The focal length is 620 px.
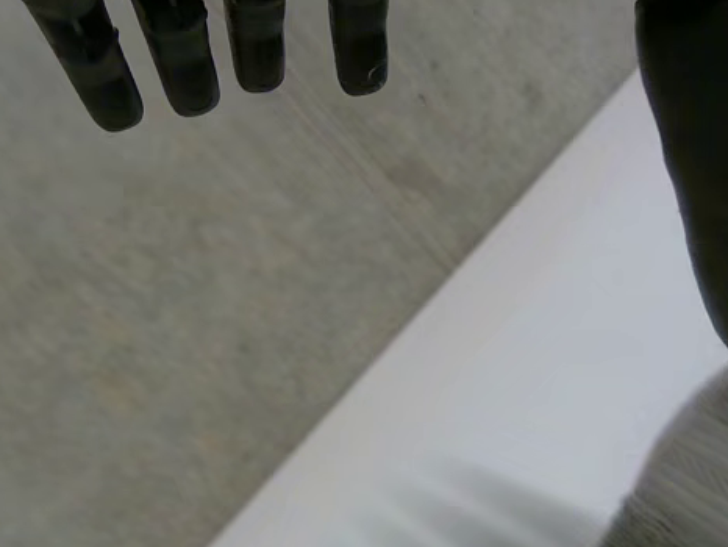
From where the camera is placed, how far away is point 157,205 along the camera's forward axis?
1.774ft

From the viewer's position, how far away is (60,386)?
19.86 inches

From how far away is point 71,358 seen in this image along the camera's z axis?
1.668 feet

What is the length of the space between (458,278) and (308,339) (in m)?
0.161

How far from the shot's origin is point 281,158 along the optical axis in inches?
22.95

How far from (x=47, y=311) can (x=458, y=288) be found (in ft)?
1.192

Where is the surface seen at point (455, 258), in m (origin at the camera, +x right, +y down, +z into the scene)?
(0.095, -0.015, 0.639)

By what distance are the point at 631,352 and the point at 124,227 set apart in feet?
1.351

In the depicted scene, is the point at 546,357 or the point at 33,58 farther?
the point at 33,58

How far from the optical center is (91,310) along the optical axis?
0.517m

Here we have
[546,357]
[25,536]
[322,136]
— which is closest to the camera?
[546,357]

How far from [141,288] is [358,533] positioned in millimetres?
282

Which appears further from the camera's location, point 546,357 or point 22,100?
point 22,100

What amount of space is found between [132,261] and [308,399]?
201mm

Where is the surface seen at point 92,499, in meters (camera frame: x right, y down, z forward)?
(-0.225, 0.188, 0.507)

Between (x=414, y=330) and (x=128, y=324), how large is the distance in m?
0.257

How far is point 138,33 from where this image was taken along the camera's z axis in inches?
21.36

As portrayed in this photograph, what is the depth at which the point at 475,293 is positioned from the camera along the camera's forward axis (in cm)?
55.8

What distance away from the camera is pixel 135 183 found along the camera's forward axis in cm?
53.5

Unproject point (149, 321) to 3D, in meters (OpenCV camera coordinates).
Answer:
(-0.185, 0.041, 0.532)

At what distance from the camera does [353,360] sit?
593 mm

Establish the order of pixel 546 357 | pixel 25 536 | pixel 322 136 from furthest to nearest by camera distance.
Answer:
pixel 322 136 → pixel 25 536 → pixel 546 357
